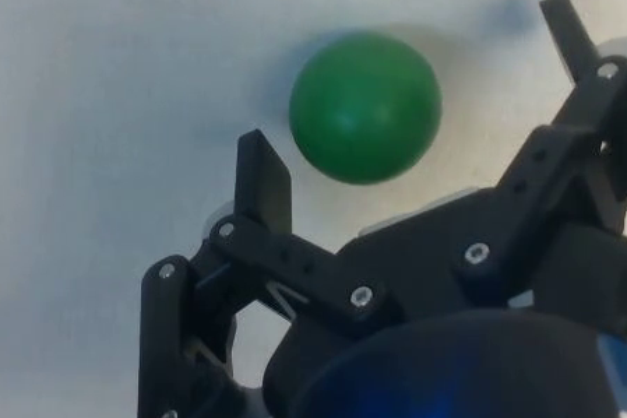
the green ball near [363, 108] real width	0.043 m
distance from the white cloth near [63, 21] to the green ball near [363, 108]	0.098 m
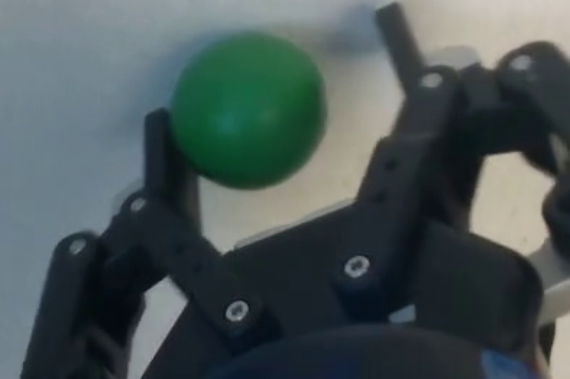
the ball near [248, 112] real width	0.041 m
